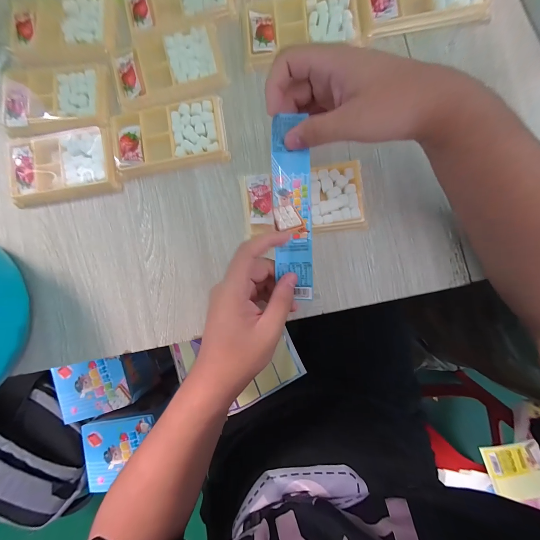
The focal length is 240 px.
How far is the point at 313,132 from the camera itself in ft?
0.638

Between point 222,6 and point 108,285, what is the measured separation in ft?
1.204

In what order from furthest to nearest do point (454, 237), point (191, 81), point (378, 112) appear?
point (191, 81) → point (454, 237) → point (378, 112)

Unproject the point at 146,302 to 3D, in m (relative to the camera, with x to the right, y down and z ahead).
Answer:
(-0.151, 0.039, 0.291)

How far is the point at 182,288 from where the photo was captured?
0.945ft

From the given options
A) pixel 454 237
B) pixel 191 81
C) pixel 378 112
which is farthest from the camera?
pixel 191 81

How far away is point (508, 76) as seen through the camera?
270 mm

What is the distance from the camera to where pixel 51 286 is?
30.3 cm

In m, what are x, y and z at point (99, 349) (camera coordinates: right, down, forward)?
(-0.208, 0.097, 0.292)

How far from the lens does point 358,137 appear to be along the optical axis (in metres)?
0.187

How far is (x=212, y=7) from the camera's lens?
29.0 cm

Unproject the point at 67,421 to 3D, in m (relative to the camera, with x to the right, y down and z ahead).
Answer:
(-0.471, 0.352, 0.557)

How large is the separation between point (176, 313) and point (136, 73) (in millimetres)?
295

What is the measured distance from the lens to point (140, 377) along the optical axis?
0.592 meters

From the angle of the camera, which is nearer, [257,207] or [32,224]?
[257,207]

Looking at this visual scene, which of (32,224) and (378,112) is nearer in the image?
(378,112)

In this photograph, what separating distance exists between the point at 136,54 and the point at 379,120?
0.311 metres

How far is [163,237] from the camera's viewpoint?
29.4 centimetres

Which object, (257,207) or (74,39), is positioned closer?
(257,207)

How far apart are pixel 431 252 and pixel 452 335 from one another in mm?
561

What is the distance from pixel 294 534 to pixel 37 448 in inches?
29.46

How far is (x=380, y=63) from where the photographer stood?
0.523 ft

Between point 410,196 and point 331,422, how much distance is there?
34.0 centimetres
